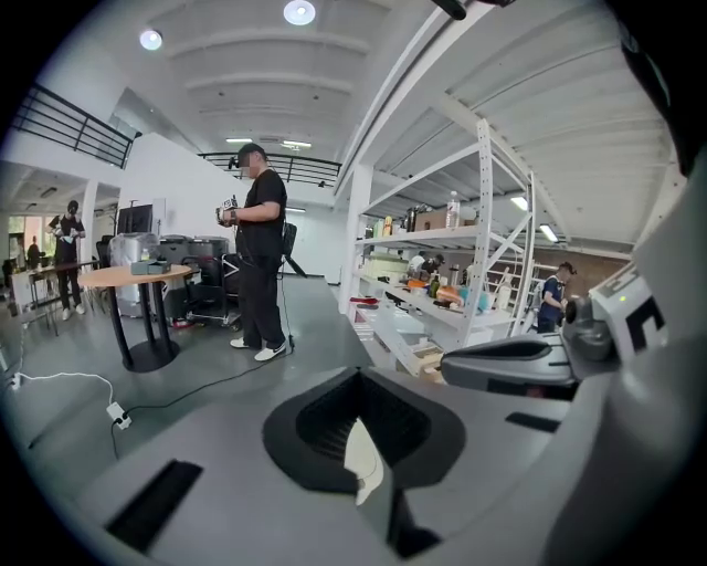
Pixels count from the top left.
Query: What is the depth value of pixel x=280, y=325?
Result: 132.4 centimeters
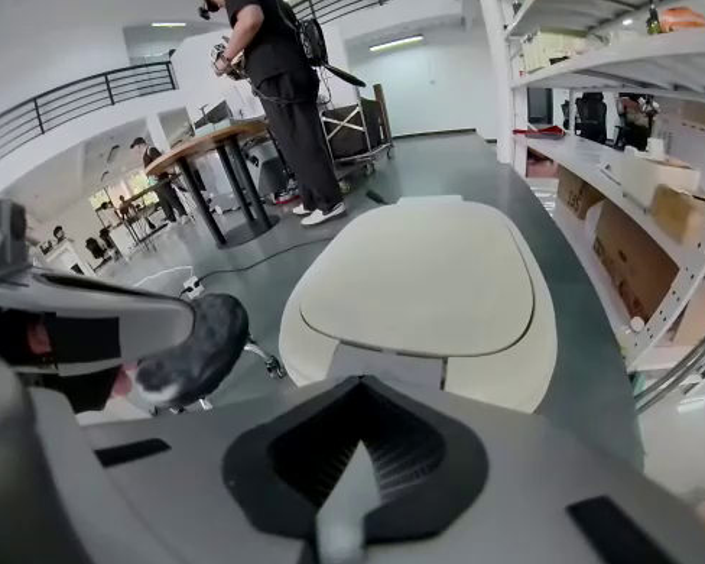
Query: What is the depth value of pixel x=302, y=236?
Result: 131.2 centimeters
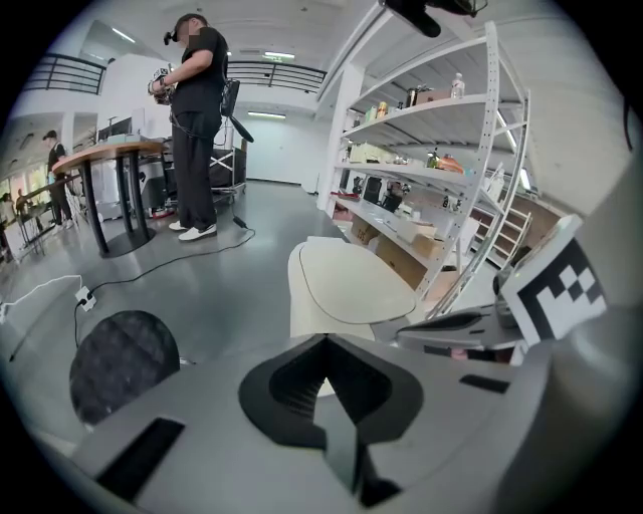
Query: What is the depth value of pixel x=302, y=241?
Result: 127.1 centimeters
